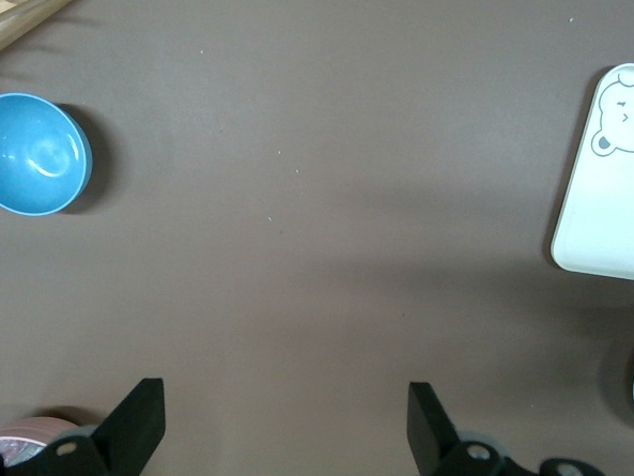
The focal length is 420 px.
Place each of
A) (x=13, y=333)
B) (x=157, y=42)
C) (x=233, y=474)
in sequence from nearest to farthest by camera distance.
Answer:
1. (x=157, y=42)
2. (x=13, y=333)
3. (x=233, y=474)

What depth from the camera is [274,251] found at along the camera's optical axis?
550 mm

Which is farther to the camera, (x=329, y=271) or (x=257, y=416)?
(x=257, y=416)

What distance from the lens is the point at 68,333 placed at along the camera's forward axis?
1.834 ft

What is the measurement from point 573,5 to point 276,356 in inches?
23.03

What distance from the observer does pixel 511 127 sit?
533 mm

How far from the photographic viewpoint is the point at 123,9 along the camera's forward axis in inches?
19.09

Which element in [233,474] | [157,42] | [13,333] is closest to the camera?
[157,42]

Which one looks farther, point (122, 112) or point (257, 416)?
point (257, 416)

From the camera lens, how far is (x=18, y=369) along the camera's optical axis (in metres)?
0.57

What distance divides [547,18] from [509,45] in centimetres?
5.4

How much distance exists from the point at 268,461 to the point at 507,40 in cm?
66.3

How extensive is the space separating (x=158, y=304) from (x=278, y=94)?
31.7 centimetres

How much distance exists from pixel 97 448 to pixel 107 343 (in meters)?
0.52

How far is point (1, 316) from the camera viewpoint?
1.805 feet

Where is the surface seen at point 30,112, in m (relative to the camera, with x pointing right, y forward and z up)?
(-0.330, 0.473, 0.144)

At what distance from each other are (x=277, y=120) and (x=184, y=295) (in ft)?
0.86

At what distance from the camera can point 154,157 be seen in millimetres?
519

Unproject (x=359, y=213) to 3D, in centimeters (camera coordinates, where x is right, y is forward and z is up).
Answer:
(5.6, 54.6, 3.2)

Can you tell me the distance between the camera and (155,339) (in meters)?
0.57

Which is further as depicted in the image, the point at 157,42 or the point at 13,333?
the point at 13,333

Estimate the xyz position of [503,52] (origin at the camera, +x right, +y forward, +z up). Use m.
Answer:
(0.230, 0.515, 0.228)

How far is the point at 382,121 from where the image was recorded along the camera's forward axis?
1.719 ft
